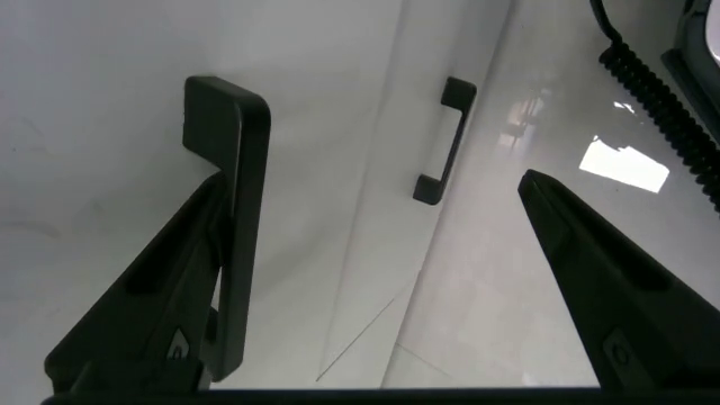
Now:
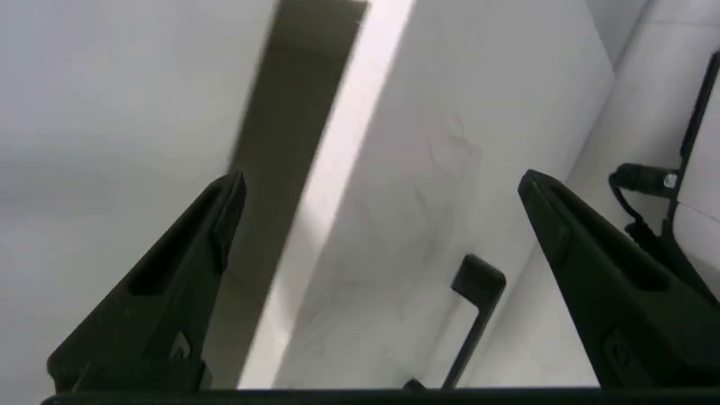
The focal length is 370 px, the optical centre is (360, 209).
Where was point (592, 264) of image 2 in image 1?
on the gripper
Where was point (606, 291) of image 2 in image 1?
on the gripper
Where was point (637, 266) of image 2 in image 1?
on the gripper
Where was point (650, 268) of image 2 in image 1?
on the gripper
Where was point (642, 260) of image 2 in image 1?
on the gripper
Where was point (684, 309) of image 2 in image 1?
on the gripper
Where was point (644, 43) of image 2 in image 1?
out of view
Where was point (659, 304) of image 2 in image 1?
on the gripper
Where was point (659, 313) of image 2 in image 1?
on the gripper
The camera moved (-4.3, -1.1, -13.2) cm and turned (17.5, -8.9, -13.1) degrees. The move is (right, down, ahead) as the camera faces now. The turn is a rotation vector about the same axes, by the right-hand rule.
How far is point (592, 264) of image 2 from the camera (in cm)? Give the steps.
Same point in image 1: it moves with the camera, so can't triangulate
Depth by eye ≈ 9.0 cm
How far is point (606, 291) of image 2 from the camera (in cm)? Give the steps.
Same point in image 1: it moves with the camera, so can't triangulate
Depth by eye ≈ 8.4 cm
